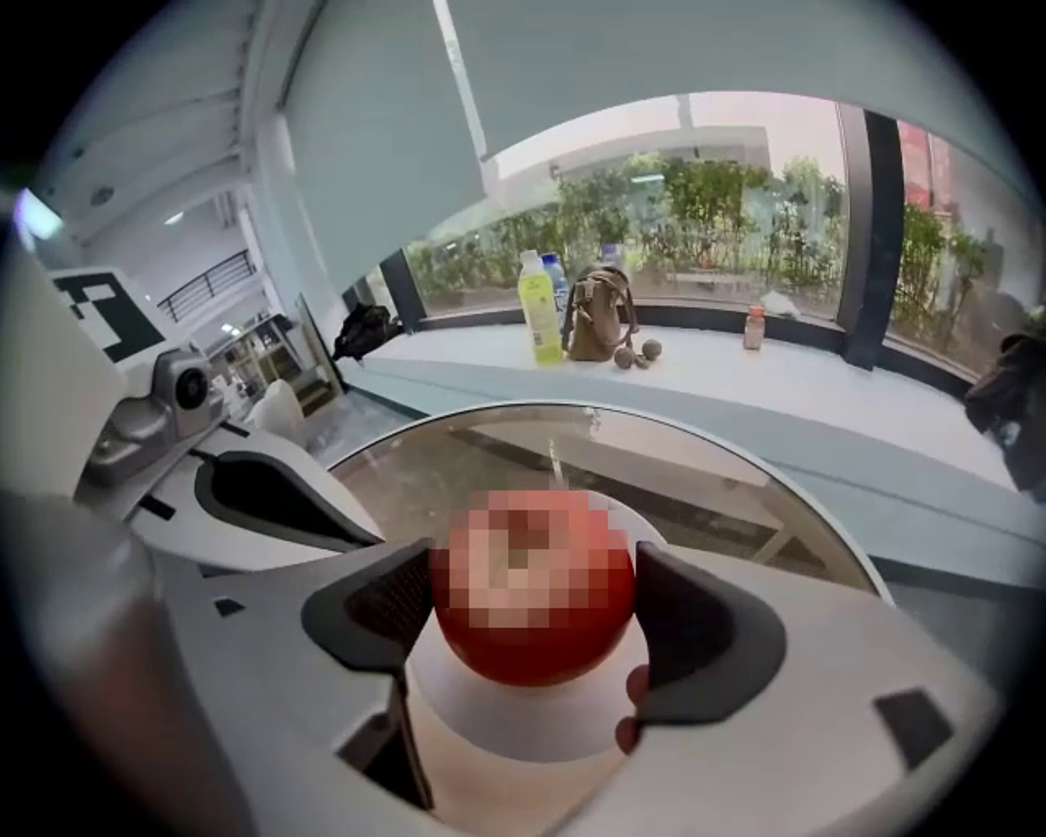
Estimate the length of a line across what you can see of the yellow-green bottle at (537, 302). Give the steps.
True size ≈ 25.3 cm
Edge pixels: (529, 250), (548, 363)
Apparent size = √((548 - 529)² + (363 - 250)²) = 115 px
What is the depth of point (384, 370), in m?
1.186
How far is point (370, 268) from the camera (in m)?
1.128
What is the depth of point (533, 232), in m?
0.785
